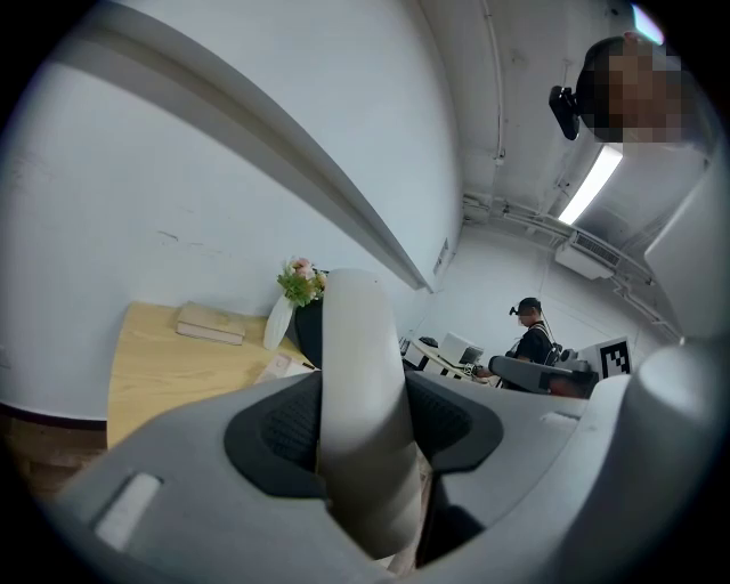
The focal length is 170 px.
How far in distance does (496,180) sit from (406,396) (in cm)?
334.2

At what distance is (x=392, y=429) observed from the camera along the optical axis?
0.073m

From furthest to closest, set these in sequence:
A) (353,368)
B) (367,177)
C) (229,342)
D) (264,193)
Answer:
(367,177) → (264,193) → (229,342) → (353,368)

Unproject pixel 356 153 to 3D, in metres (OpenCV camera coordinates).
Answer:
(-0.044, -0.610, 0.652)

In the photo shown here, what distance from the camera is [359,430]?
7.0 centimetres

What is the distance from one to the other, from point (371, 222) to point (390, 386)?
3.938 ft

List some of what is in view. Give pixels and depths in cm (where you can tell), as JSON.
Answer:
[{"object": "table", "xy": [161, 366]}, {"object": "handset", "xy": [359, 412], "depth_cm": 7.5}]

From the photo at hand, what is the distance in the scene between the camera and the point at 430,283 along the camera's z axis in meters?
2.822

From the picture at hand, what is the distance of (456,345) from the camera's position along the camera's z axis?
1564mm

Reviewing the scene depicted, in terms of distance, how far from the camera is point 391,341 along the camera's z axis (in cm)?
10.2

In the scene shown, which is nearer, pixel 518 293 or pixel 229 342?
pixel 229 342

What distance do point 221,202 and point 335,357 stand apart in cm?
72.0

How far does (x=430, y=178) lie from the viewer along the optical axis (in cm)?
135.2

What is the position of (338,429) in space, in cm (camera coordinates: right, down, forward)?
(-1.4, 6.9, 7.0)

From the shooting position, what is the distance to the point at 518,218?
2460 millimetres

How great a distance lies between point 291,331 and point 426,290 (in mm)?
2925

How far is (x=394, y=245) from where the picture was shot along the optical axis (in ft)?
4.807

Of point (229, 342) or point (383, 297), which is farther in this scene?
point (229, 342)
